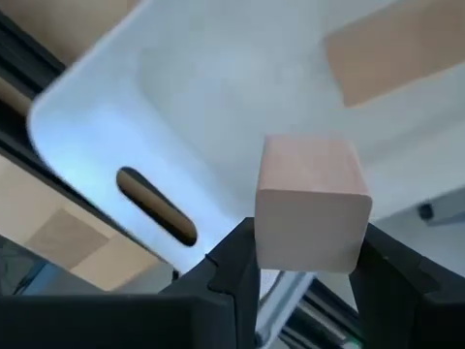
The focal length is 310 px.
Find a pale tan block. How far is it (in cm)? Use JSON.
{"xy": [312, 198], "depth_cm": 7.8}
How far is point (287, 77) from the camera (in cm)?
19.2
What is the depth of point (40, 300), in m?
0.036
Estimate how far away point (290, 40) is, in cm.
17.8
